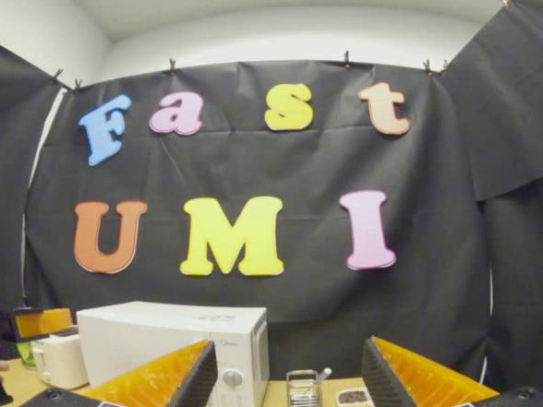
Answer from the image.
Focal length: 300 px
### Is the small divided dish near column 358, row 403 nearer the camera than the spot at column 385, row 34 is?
Yes.

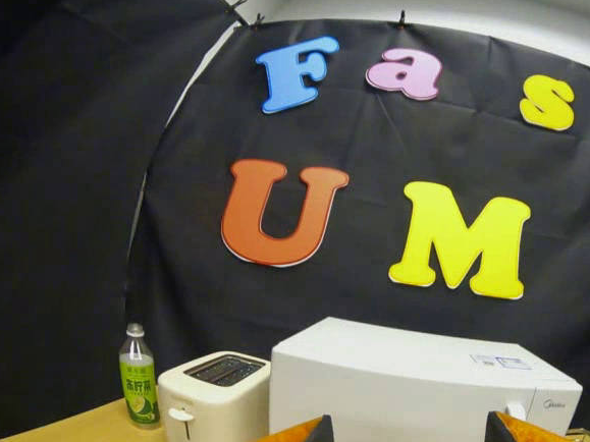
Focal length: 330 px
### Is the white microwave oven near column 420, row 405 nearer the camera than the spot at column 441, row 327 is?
Yes.

